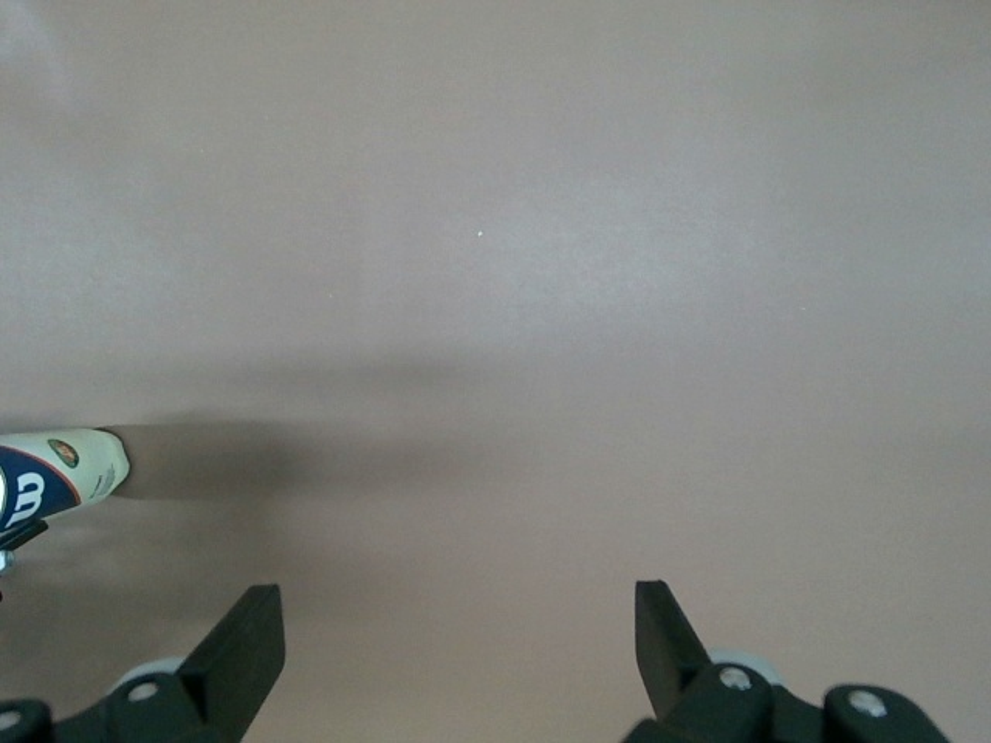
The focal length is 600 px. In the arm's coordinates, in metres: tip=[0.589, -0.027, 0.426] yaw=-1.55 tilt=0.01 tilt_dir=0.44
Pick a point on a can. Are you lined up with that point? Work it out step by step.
Can: at (61, 472)
Where the gripper would land: (486, 389)
Error right in the image ≈ -0.330 m
Error up in the image ≈ -0.043 m
Image right, in the arm's axes = (cos(yaw), sin(yaw)) = (cos(-1.55), sin(-1.55)) = (0.021, -1.000)
Image up, in the arm's axes = (-sin(yaw), cos(yaw)) = (1.000, 0.021)
Move = error right × image right + error up × image up = -0.330 × (0.021, -1.000) + (-0.043) × (1.000, 0.021) = (-0.050, 0.329) m
Target = tip + move = (0.589, -0.027) + (-0.050, 0.329) = (0.539, 0.302) m
Length of the move = √((-0.050)² + 0.329²) = 0.333 m
Lined up (within 0.02 m)? 0.333 ≥ 0.02, so no
